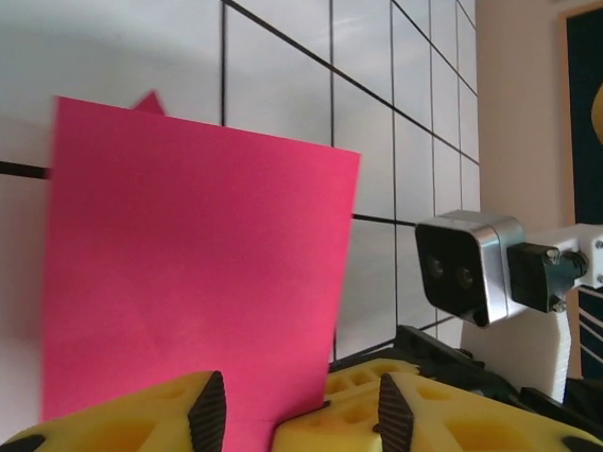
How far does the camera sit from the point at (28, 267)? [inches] Its depth is about 5.2 in.
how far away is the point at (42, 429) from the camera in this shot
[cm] 6.6 cm or so.
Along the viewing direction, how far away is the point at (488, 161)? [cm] Somewhere near 66.5 cm.
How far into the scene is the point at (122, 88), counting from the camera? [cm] It's 16.3 cm away.
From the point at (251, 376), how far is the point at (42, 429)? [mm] Somewhere around 79 mm.
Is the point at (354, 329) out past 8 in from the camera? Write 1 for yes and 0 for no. 1
